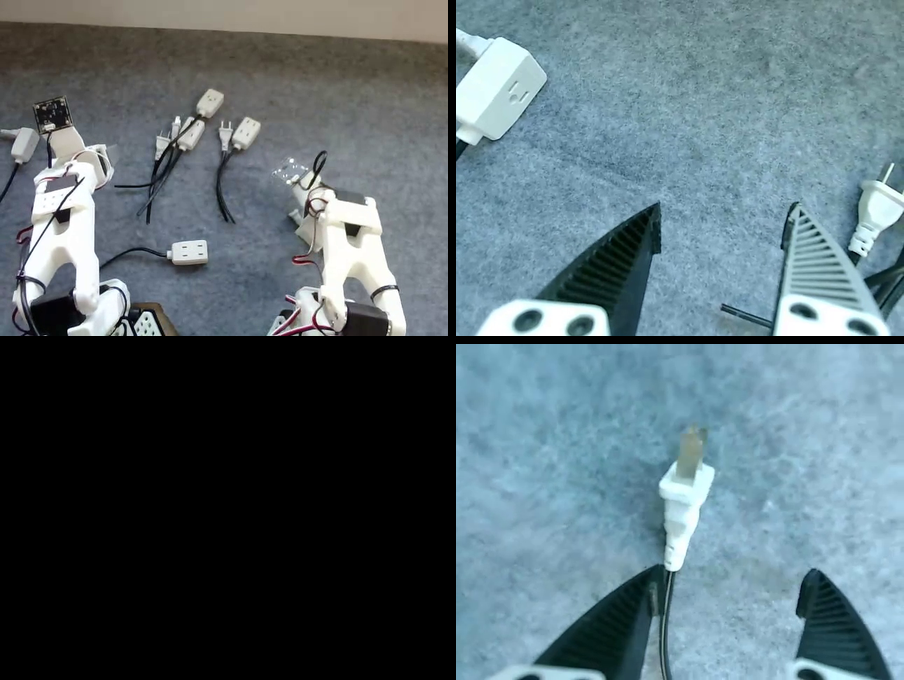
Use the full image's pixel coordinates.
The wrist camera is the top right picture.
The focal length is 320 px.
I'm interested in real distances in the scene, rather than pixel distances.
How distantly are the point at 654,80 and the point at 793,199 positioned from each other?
0.108 meters

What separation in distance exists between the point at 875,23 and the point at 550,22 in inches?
8.48

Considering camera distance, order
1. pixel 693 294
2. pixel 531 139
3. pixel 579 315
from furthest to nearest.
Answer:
pixel 531 139
pixel 693 294
pixel 579 315

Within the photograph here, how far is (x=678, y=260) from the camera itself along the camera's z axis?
16.7 centimetres

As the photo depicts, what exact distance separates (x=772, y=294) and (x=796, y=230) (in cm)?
7.3

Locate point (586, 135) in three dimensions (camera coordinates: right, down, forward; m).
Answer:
(-0.054, -0.019, 0.184)

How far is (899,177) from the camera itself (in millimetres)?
183

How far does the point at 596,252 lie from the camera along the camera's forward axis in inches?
3.88

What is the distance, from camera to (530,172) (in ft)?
0.583

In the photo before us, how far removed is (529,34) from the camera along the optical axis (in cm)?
20.2

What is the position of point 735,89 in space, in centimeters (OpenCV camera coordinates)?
(3.5, -4.8, 19.5)

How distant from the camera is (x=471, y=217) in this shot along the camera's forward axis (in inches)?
6.70

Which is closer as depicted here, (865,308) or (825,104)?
(865,308)

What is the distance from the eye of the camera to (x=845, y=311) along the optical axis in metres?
0.074

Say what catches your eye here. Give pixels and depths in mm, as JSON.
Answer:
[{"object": "white two-prong plug", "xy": [876, 210], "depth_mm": 165}, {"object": "white outlet block", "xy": [498, 88], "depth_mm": 161}]

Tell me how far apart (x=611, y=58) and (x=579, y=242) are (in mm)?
113

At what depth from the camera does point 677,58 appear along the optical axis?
20.0 cm

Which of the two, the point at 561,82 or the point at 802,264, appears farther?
the point at 561,82
